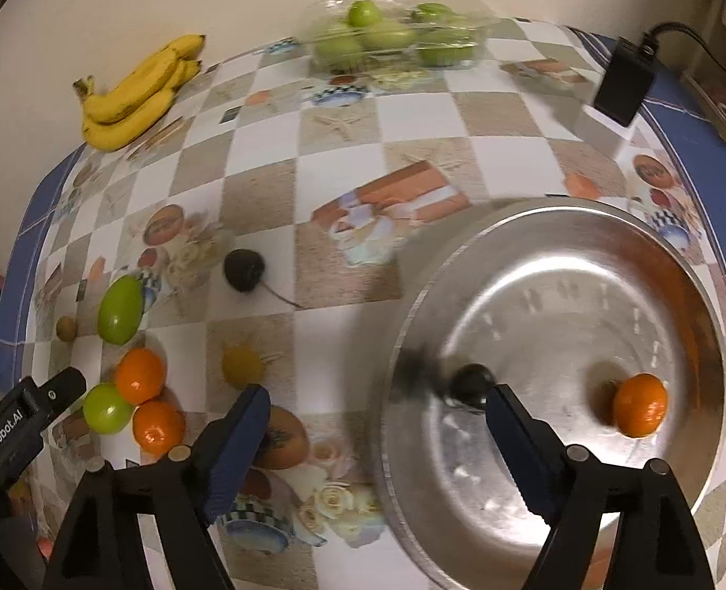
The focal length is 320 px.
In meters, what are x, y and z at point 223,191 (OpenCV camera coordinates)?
(-0.116, -0.086, 0.238)

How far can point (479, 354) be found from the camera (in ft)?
0.55

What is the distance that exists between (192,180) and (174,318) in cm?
13.1

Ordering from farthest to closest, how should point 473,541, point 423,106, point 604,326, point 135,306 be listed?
point 423,106 > point 135,306 > point 604,326 > point 473,541

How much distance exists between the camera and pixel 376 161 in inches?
8.65

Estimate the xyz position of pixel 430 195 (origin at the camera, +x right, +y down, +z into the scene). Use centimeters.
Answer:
(4.5, -6.7, 20.4)

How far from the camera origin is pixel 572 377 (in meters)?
0.15

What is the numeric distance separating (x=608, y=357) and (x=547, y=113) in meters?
0.21

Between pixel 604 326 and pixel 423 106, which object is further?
pixel 423 106

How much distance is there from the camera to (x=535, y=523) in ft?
0.42

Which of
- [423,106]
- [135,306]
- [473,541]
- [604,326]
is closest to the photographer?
[473,541]

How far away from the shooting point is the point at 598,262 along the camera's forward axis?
163 mm

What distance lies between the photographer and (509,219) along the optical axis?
0.512ft

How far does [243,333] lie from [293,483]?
0.10m

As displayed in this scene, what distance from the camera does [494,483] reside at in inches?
5.63

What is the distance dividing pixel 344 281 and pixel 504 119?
19.1cm

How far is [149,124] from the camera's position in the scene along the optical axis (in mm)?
308

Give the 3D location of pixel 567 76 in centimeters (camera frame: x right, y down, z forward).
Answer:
(21.5, -23.8, 22.9)

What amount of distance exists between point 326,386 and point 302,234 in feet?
0.33

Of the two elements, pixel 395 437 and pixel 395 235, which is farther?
pixel 395 235

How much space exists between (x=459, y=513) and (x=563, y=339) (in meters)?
0.12

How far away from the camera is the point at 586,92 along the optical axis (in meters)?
0.22

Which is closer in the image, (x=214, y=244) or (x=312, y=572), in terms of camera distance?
(x=312, y=572)
